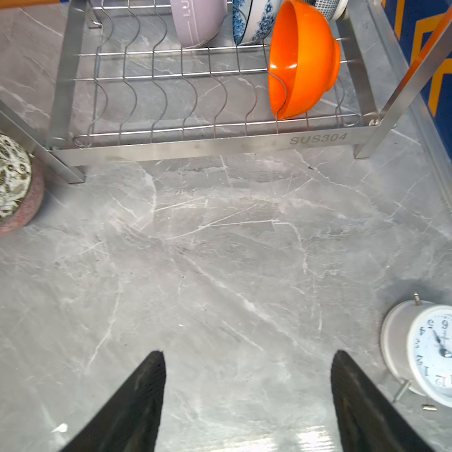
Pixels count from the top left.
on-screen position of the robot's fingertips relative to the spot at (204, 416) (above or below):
Above
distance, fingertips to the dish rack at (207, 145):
23.2 centimeters
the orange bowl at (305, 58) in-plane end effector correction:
Right 5.2 centimeters, up 10.9 centimeters
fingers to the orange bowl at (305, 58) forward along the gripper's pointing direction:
22.0 centimeters
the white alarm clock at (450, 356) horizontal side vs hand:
Right
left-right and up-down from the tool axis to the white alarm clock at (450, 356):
Right 18.4 centimeters, down 11.9 centimeters
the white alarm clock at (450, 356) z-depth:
23.2 centimeters
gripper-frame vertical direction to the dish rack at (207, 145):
Up
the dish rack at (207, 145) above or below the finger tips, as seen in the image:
Above
